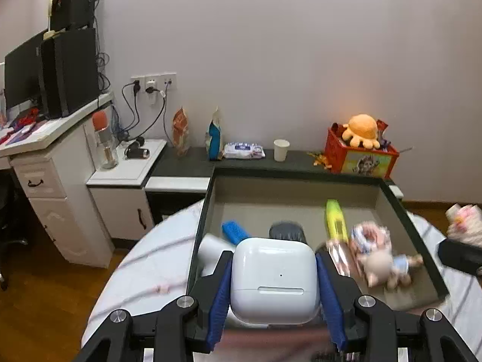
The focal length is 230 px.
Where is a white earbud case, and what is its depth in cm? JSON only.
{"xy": [273, 281], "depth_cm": 10.0}
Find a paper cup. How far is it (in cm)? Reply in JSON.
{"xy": [281, 149], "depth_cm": 107.8}
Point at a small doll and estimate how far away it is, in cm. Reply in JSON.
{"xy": [385, 266], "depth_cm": 25.0}
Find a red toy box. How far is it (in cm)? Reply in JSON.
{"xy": [361, 157], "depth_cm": 101.2}
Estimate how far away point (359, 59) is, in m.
0.940
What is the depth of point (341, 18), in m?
0.810
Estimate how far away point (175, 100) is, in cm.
99.1
